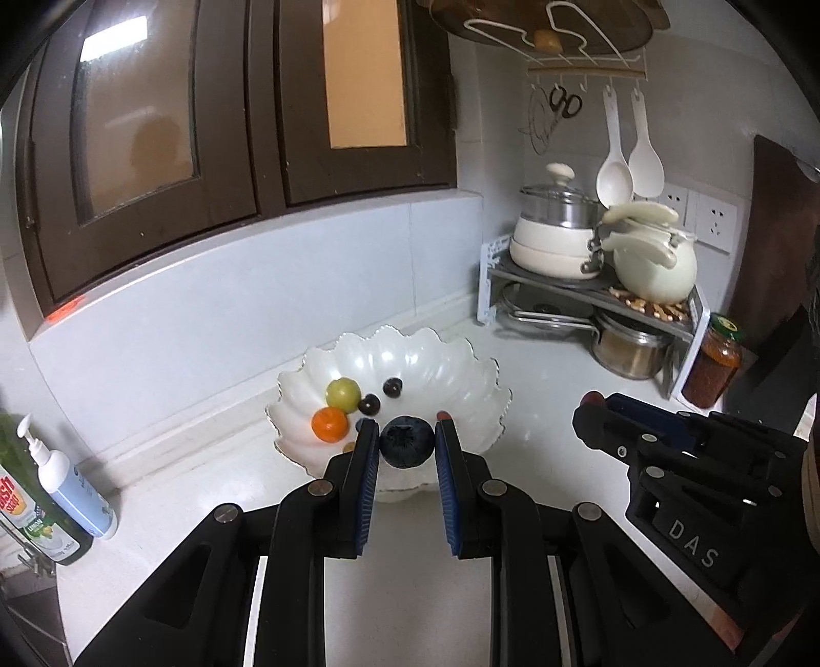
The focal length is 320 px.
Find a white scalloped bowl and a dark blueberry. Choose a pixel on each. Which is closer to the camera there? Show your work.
White scalloped bowl: at (442, 376), depth ~ 44.9 cm
Dark blueberry: at (408, 438), depth ~ 11.6 cm
Depths: 11.6 < 44.9
Closer: dark blueberry
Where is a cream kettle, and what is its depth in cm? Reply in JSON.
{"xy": [656, 262], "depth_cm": 31.9}
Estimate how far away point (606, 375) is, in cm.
46.2
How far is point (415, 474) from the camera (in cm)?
32.7
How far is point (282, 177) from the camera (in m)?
0.385
